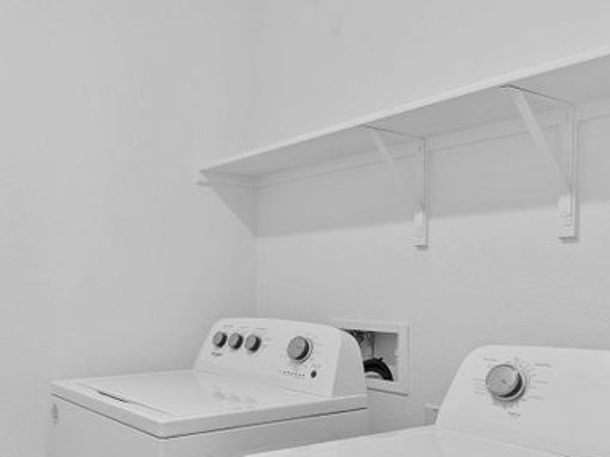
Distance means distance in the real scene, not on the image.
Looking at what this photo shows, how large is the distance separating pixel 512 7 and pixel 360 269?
77 centimetres

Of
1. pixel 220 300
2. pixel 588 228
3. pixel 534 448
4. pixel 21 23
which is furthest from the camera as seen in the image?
pixel 220 300

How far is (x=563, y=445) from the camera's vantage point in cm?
120

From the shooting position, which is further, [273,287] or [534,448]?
[273,287]

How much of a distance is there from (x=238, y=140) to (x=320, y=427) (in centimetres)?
120

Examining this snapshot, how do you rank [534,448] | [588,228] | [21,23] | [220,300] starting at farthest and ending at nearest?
[220,300]
[21,23]
[588,228]
[534,448]

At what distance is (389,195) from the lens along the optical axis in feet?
6.27

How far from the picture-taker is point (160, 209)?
82.7 inches

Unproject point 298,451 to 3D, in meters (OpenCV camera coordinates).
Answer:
(-0.02, 0.40, 1.11)

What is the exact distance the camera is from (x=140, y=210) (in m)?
2.05

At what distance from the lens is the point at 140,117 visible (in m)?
2.09

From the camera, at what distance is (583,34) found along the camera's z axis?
156cm

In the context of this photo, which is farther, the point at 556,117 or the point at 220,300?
the point at 220,300

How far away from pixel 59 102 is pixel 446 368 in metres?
1.36

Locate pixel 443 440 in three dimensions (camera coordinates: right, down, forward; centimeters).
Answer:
(27, 43, 129)

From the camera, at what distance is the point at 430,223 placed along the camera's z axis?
5.94ft

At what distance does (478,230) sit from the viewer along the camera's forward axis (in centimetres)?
170

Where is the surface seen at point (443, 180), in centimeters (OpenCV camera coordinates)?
(35, -12, 180)

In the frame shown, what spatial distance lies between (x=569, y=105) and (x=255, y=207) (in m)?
1.15

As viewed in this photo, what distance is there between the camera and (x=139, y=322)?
79.0 inches

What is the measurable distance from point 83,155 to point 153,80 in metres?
0.37

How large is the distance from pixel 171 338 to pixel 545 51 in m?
1.33
